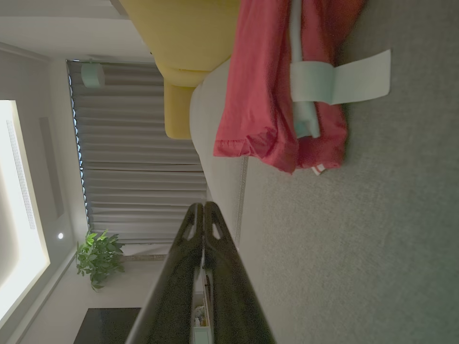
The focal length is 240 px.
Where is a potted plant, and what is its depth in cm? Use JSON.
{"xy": [98, 252], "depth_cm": 330.2}
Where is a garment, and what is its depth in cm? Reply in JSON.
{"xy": [255, 134], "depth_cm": 17.7}
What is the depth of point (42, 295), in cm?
303.3
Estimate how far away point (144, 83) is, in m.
3.366
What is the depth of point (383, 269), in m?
0.127
